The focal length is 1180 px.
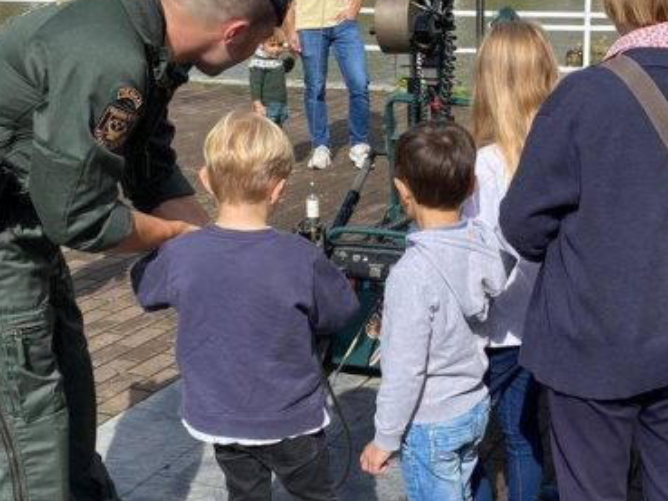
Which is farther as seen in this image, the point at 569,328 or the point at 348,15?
the point at 348,15

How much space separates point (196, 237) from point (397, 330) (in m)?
0.50

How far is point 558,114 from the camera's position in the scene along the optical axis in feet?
7.66

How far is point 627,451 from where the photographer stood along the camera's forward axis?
250 cm

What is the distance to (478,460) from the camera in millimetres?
3043

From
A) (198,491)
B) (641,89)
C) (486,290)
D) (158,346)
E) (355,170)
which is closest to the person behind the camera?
(641,89)

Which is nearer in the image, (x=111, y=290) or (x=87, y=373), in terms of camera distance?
(x=87, y=373)

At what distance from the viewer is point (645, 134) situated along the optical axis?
2.27 meters

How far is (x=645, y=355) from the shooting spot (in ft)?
7.64

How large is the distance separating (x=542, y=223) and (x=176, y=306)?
2.83ft

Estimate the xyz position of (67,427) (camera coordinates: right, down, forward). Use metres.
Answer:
(-0.61, 0.41, 2.79)

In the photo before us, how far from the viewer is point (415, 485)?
2785 millimetres

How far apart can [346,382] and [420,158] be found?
6.57ft

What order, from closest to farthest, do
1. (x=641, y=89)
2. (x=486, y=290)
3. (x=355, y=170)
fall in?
1. (x=641, y=89)
2. (x=486, y=290)
3. (x=355, y=170)

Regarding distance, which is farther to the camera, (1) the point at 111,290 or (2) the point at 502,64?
(1) the point at 111,290

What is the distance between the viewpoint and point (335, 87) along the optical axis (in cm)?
1207

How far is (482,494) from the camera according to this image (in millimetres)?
3150

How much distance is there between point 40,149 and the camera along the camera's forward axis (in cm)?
241

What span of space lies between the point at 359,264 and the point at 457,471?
1151 millimetres

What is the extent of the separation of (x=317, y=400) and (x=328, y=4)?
19.1ft

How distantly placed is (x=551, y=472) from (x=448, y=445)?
4.00ft

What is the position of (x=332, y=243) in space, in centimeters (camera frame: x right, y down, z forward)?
(0, -2, 398)

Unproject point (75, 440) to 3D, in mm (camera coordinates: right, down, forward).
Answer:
(-670, 495, 3126)
